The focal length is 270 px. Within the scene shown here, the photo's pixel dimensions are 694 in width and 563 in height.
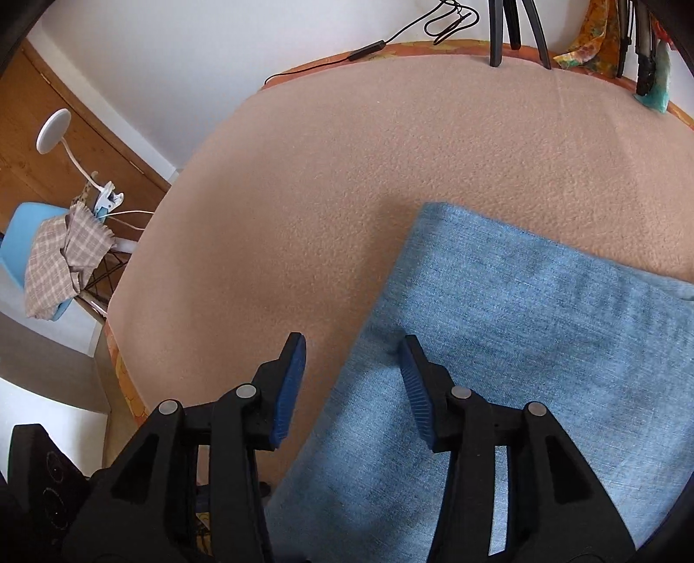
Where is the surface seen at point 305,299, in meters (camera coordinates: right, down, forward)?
(-0.026, 0.015, 0.161)

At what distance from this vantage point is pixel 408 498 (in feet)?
0.261

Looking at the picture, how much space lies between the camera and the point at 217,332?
179 mm

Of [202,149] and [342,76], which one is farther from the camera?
[202,149]

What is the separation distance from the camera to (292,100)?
319 mm

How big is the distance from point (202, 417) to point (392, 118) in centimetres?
24.9

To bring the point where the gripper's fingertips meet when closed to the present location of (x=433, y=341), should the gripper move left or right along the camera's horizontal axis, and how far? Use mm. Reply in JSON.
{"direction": "right", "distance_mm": 38}

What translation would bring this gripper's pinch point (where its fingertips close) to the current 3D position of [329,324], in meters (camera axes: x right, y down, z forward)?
(-0.012, -0.009, 0.018)

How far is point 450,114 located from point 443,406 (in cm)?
22.1

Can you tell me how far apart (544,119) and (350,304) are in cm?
22.0

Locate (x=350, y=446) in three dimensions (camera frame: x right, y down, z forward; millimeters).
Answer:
(1, 73, 97)

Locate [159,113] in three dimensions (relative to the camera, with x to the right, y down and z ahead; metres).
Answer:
(-0.812, -0.692, 0.779)

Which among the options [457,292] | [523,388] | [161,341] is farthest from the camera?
[161,341]

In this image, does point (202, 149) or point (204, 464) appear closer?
point (204, 464)

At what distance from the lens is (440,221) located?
136mm

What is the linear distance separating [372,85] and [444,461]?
1.122 ft

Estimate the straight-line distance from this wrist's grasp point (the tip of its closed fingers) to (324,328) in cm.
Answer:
2.4

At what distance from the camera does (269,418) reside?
2.45 inches

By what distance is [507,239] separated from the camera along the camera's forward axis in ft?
0.400

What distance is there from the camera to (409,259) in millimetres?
132

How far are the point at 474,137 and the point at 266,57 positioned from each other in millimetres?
547

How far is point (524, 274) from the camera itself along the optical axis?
0.112m

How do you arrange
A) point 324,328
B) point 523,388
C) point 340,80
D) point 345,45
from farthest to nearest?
point 345,45, point 340,80, point 324,328, point 523,388

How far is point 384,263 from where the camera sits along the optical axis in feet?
0.496

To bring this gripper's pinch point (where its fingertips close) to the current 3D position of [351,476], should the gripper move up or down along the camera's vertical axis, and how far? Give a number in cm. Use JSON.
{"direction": "down", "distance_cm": 4.9}

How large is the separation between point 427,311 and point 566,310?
0.072 m

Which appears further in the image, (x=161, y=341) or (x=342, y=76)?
(x=342, y=76)
